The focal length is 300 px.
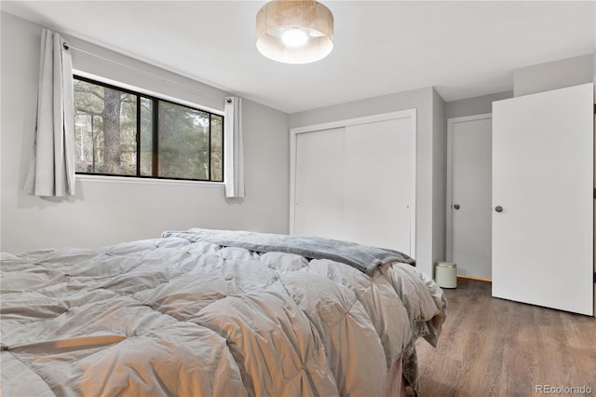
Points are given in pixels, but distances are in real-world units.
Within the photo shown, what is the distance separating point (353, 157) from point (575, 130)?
224 cm

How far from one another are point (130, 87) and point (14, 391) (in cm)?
301

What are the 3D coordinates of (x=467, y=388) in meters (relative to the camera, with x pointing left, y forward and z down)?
(-0.90, 1.58, 1.01)

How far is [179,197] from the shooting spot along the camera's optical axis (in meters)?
3.25

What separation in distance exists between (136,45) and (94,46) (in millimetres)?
357

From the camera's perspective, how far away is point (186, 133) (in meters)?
3.43

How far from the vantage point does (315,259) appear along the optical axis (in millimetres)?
1425

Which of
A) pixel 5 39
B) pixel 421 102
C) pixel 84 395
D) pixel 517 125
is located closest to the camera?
pixel 84 395

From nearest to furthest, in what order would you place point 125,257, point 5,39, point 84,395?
point 84,395
point 125,257
point 5,39

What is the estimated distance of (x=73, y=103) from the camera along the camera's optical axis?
2.44m

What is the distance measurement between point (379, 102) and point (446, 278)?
2.31 m

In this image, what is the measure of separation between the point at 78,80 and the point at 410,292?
3112 millimetres

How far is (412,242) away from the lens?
358 cm

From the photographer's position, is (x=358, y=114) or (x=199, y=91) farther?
(x=358, y=114)

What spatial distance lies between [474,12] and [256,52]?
1764mm

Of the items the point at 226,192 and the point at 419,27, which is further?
the point at 226,192

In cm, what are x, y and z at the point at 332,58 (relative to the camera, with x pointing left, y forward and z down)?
(-33, 284, -134)

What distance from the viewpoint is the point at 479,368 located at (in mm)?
1753

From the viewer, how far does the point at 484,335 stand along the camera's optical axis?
2.19 meters

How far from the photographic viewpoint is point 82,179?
2531 mm

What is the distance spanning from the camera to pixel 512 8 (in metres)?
2.10

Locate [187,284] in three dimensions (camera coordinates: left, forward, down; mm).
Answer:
(377, 1014, 294)
